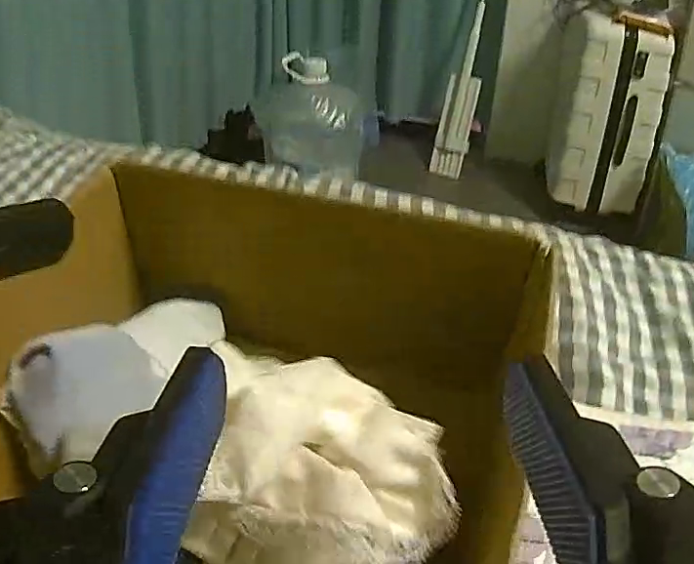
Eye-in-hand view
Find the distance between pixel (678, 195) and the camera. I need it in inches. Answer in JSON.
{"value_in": 50.8}
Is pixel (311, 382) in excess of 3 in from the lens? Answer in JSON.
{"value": true}
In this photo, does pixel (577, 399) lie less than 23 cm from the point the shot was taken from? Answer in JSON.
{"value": false}
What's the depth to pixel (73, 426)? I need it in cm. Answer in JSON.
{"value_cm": 22.5}
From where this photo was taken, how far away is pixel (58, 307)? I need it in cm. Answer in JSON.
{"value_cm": 26.8}
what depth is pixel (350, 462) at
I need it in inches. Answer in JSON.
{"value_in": 7.3}
